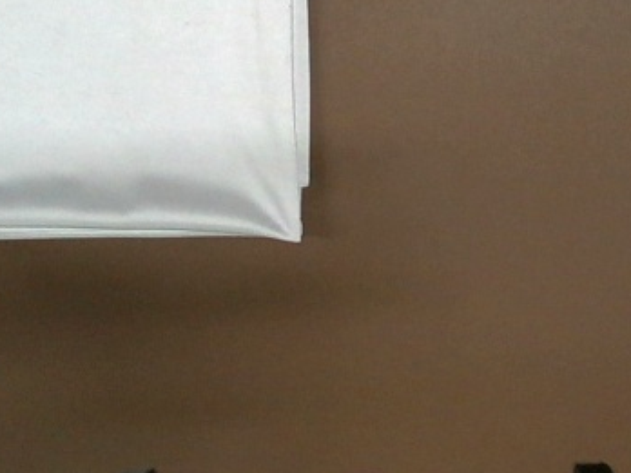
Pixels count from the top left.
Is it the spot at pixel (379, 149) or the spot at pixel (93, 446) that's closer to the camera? spot at pixel (379, 149)
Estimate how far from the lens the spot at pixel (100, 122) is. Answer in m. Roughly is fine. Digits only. 0.53
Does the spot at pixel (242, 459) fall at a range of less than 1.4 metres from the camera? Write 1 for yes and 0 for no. 1
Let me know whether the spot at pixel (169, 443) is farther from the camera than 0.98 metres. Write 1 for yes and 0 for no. 0
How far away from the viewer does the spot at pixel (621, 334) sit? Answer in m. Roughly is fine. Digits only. 0.54
